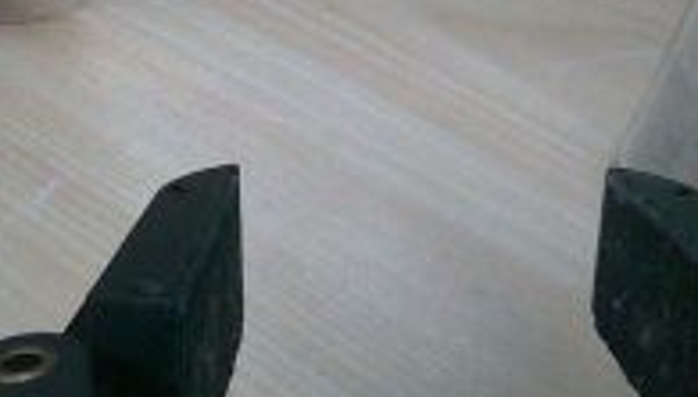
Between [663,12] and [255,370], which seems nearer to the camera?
[255,370]

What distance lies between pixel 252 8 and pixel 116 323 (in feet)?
0.495

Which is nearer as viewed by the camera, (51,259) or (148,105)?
(51,259)

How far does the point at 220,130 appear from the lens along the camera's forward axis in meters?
0.186

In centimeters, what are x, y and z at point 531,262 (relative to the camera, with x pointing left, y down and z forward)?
(-3.9, 1.4, 16.7)

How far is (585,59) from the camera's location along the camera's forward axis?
19.8 cm

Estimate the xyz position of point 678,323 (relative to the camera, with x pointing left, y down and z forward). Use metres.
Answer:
(-0.034, 0.013, 0.080)

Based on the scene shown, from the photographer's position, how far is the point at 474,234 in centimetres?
17.1

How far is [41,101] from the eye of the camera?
0.191 m

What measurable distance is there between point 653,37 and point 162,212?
158 mm

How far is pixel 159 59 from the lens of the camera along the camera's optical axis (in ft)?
0.651

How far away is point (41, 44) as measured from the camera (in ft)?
0.660

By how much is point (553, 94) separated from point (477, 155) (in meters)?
0.028

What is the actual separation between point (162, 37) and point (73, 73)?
0.080 feet

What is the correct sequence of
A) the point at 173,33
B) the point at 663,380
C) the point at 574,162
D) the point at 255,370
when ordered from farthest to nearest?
the point at 173,33 → the point at 574,162 → the point at 255,370 → the point at 663,380

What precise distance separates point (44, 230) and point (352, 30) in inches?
3.57

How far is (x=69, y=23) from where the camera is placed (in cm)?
20.5

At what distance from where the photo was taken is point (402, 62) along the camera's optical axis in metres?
0.197

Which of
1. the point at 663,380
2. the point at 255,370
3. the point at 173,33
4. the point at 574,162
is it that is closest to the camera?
the point at 663,380

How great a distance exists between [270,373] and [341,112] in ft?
0.219

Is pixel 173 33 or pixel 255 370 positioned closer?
pixel 255 370

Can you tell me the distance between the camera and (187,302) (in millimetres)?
72

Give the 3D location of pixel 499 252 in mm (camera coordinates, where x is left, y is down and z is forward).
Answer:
(-32, 11, 168)
